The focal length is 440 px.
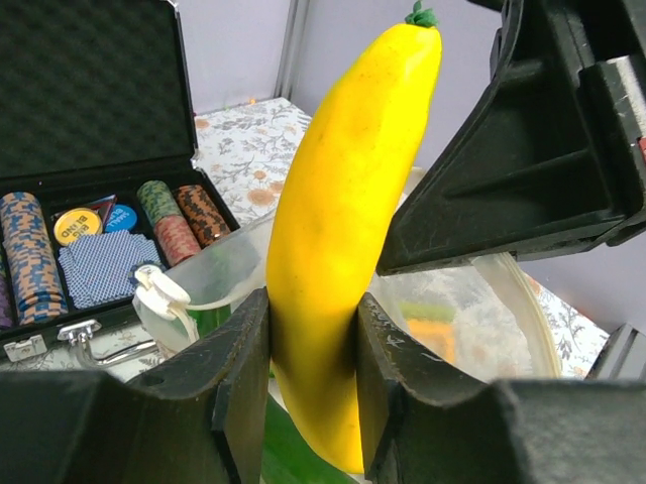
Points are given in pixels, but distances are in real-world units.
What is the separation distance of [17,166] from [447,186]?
52.9cm

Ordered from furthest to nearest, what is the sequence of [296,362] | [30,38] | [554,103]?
[30,38], [554,103], [296,362]

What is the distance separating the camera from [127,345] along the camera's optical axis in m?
0.42

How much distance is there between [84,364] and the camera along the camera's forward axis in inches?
15.76

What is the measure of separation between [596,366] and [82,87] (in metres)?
0.74

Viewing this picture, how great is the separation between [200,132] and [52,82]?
0.26 metres

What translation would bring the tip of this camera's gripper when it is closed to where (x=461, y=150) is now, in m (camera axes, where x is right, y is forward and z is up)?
(0.055, 0.011, 0.054)

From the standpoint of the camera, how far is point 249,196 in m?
0.64

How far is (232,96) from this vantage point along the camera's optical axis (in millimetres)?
829

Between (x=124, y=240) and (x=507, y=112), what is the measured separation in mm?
439

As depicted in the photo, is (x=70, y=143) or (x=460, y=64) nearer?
(x=70, y=143)

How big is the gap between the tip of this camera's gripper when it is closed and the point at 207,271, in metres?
0.05

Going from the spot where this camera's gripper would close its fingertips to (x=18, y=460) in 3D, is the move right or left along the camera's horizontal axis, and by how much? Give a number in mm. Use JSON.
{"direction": "left", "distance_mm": 18}

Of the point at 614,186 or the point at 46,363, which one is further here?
the point at 46,363

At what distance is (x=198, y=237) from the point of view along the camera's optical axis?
0.51 metres

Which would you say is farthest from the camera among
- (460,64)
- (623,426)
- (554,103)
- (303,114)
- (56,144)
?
(303,114)

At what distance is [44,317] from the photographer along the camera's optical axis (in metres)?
0.38

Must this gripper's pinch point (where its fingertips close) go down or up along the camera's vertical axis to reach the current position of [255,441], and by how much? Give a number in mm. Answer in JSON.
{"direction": "down", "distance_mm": 26}

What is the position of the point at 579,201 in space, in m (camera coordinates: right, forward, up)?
(0.085, 0.144, 0.013)

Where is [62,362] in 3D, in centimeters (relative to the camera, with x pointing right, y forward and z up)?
(-24.4, 39.8, -11.3)

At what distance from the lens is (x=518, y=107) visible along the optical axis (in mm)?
159

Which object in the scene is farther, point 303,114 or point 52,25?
point 303,114

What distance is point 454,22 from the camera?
2.068ft

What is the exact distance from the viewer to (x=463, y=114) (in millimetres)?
676

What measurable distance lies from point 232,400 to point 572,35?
0.519ft

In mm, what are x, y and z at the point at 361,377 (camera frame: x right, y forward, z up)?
(10, 110, -34)

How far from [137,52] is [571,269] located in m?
0.68
